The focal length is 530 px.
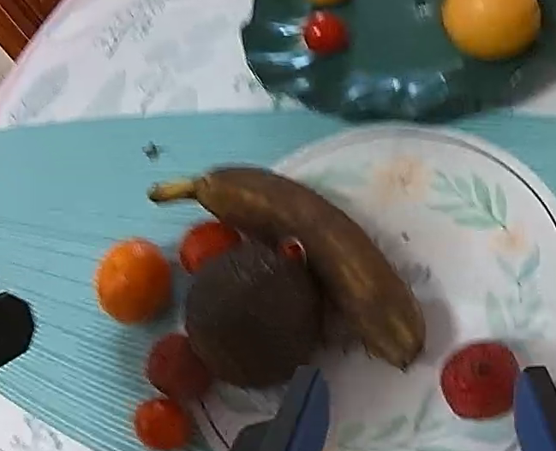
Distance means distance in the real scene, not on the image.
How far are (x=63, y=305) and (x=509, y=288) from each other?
0.914 ft

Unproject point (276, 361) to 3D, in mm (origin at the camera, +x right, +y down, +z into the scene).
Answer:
(-2, 53, 203)

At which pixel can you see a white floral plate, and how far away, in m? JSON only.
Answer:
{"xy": [505, 203], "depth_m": 0.233}

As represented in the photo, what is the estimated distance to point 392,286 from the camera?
0.20m

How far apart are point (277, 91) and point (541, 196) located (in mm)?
163

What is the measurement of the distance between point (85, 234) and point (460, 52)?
0.28 meters

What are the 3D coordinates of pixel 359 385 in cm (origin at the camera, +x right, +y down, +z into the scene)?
(3.4, 7.1, 22.2)

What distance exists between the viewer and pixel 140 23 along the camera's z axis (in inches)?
19.25

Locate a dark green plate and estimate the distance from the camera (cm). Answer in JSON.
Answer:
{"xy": [385, 83], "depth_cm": 29.3}

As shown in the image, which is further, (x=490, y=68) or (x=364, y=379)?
(x=490, y=68)

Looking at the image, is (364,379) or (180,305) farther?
(180,305)

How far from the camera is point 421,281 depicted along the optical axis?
0.764 ft

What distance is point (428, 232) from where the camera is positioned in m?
0.24

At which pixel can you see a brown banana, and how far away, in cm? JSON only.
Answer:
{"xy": [325, 254], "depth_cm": 22.3}

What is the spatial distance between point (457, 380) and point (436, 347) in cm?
3.3

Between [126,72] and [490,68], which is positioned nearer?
[490,68]

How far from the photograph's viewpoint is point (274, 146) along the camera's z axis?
12.44 inches

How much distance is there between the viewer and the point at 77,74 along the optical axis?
1.622ft

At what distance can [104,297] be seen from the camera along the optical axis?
10.82 inches

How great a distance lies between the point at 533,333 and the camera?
19.8cm

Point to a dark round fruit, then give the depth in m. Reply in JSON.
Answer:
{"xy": [253, 318], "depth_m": 0.204}
